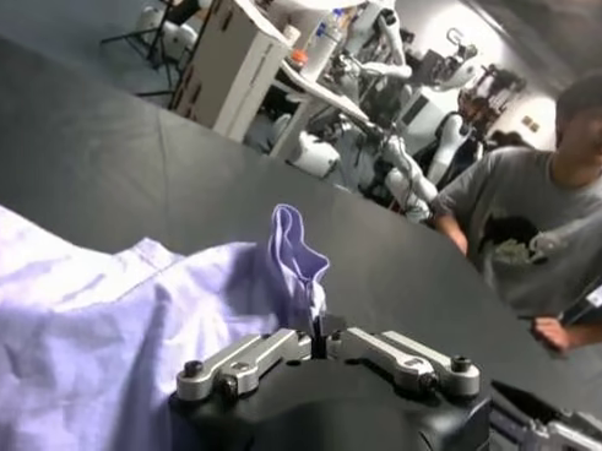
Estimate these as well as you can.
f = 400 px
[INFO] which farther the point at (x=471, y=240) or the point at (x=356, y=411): The point at (x=471, y=240)
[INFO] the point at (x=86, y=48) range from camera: 267.0 centimeters
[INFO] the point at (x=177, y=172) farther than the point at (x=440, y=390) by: 33.0 centimeters
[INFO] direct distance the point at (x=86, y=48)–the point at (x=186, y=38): 93.8 centimeters
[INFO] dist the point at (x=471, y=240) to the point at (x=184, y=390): 122.8 centimeters
